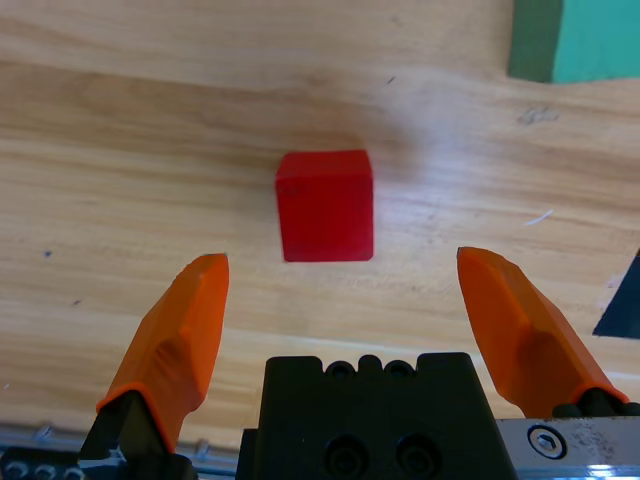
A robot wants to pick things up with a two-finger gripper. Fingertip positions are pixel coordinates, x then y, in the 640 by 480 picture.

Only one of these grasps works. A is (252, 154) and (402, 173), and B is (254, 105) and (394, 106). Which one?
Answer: A

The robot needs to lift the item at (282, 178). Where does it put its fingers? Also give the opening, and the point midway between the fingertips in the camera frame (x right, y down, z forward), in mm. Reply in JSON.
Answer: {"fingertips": [[263, 196], [390, 194]], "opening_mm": 61, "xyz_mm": [4, -23, 190]}

